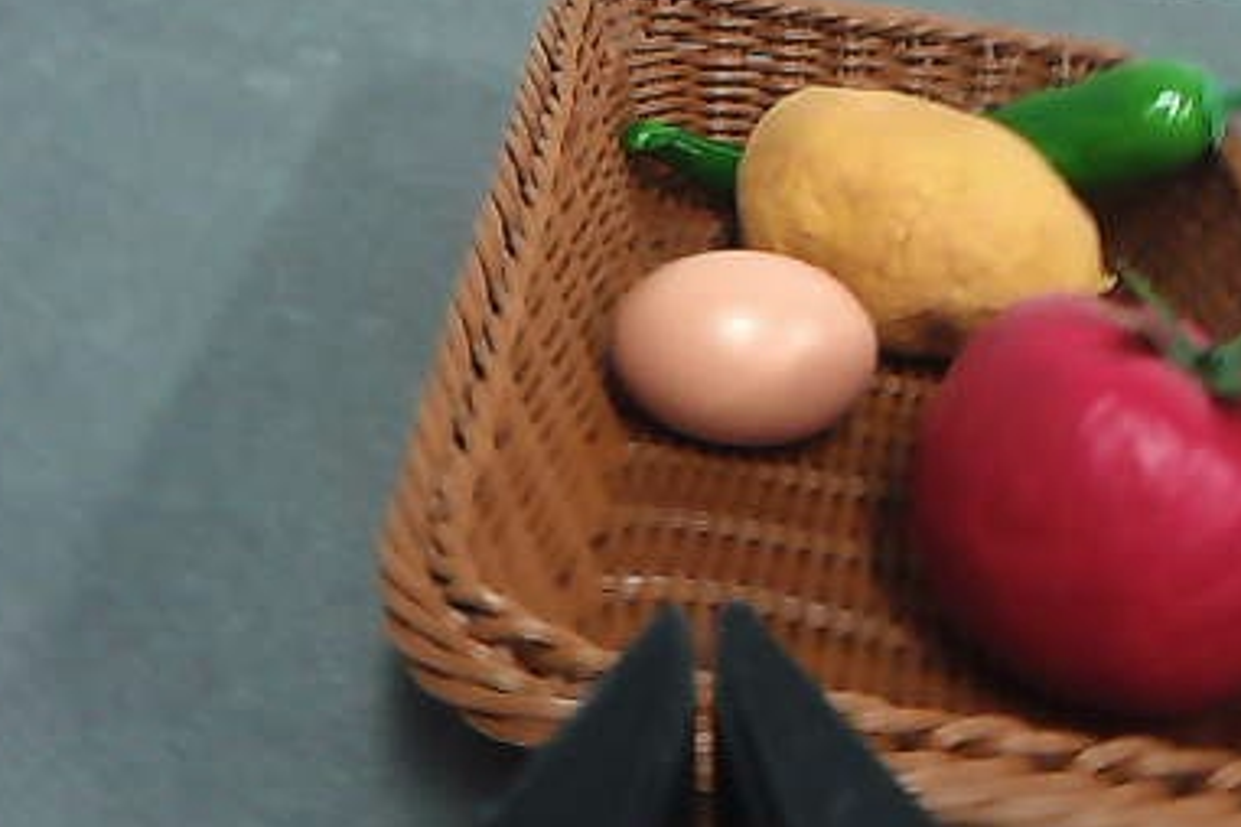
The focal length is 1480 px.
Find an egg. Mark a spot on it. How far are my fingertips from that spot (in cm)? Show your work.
Where the fingertips would meet: at (717, 650), depth ~ 12.3 cm
Egg: at (741, 346), depth ~ 31.2 cm
Ahead = object depth - fingertip depth = 31.2 - 12.3 = 18.9 cm
Right of the fingertips ~ 0.7 cm
Down from the fingertips ~ -1.9 cm
Straight-line distance = sqrt(ahead**2 + right**2 + down**2) = sqrt(18.9**2 + 0.7**2 + (-1.9)**2) = 19.0 cm
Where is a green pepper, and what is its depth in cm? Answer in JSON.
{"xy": [1122, 118], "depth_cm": 39.8}
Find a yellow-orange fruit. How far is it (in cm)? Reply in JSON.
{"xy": [916, 213], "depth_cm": 34.5}
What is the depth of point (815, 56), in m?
0.446
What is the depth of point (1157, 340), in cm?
26.7
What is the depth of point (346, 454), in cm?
32.4
